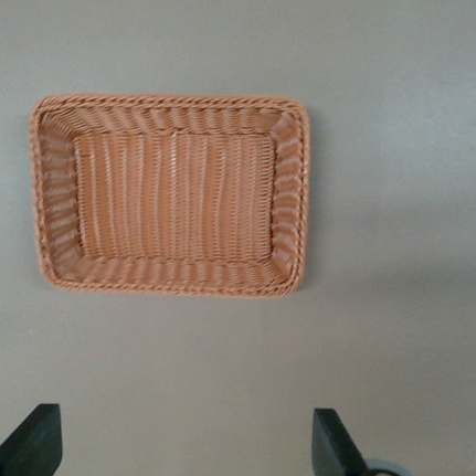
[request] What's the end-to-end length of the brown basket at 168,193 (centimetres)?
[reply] Approx. 34.4 cm.
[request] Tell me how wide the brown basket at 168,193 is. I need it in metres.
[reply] Approx. 0.243 m.
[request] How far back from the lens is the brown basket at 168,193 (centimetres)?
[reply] Approx. 58.8 cm.
